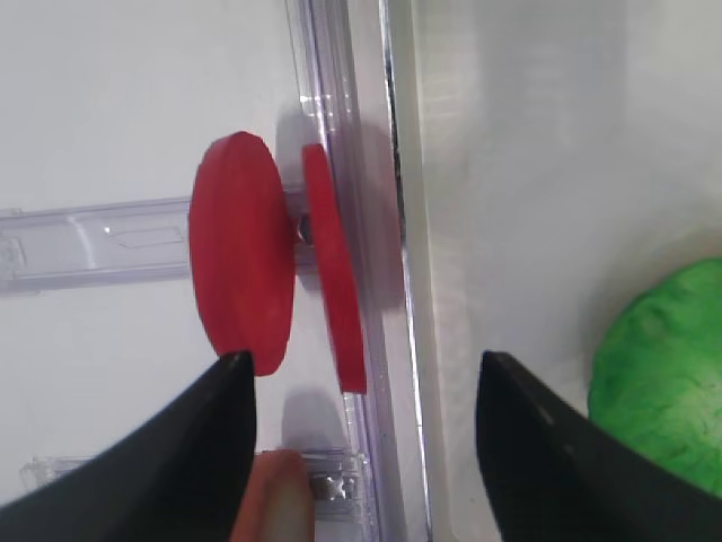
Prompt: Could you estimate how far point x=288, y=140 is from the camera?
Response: Roughly 22.1 cm.

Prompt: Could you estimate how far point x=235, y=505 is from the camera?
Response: Roughly 10.6 cm.

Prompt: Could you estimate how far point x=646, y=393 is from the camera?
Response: Roughly 21.6 cm.

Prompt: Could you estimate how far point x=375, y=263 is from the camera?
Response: Roughly 23.3 cm.

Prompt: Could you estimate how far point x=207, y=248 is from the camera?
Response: Roughly 14.8 cm.

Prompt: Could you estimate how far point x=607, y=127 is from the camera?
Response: Roughly 20.8 cm.

